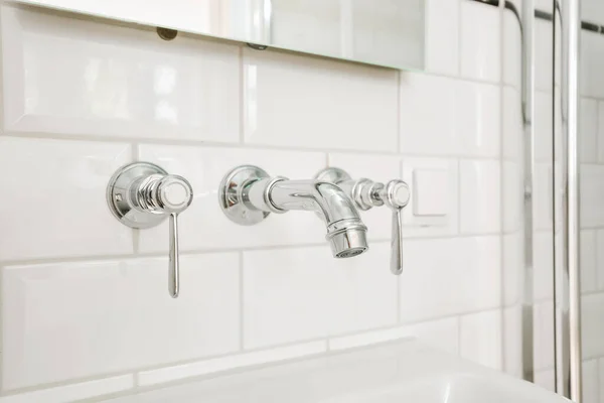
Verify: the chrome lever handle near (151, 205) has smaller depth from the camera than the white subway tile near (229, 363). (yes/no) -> Yes
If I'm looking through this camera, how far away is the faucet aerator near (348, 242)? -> 54 centimetres
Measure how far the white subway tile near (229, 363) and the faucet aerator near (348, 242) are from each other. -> 21 centimetres
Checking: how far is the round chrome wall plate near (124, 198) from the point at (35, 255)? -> 9 centimetres
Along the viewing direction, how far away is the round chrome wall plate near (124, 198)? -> 61 centimetres
